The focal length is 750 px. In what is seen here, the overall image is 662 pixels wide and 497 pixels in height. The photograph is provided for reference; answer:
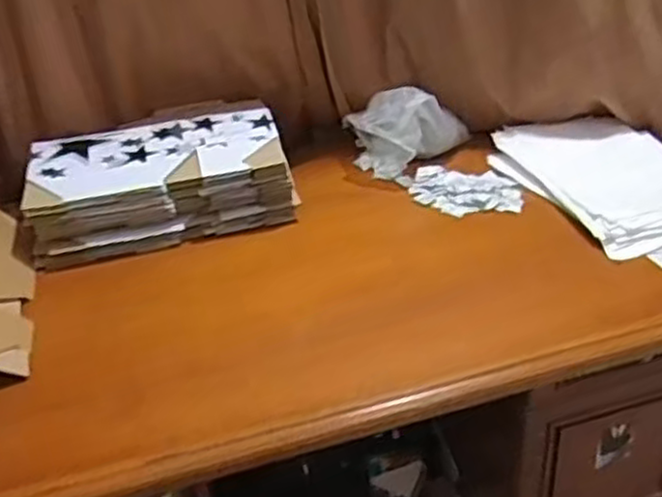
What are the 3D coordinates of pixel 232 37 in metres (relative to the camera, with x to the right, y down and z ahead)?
(-0.188, -0.401, 1.440)

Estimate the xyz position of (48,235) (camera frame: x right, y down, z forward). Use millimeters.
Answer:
(-465, -21, 1231)

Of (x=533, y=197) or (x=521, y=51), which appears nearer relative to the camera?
(x=533, y=197)

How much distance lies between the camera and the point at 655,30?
1.397m

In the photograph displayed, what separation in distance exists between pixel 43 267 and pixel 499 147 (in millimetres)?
860

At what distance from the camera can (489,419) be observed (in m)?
1.537

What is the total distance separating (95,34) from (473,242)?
782 mm

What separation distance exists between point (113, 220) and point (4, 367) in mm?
344

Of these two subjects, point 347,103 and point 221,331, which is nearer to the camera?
point 221,331

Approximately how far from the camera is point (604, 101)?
1.432 meters

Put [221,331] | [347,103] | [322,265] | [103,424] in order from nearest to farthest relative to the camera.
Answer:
[103,424]
[221,331]
[322,265]
[347,103]

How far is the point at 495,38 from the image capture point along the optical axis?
1.404 meters

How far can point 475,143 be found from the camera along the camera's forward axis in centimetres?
149.2

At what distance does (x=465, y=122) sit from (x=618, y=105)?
30.0 centimetres

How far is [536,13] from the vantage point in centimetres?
136.7

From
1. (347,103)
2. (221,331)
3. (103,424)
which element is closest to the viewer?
(103,424)

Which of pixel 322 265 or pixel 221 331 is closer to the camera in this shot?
pixel 221 331

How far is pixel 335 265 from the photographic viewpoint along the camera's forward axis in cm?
132.6

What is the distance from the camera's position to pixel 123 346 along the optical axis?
1.078 metres

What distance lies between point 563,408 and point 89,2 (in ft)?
3.573

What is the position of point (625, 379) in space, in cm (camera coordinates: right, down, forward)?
(49.6, 22.1, 125.0)

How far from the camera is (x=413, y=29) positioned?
145.7 centimetres

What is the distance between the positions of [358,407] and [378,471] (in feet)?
2.351
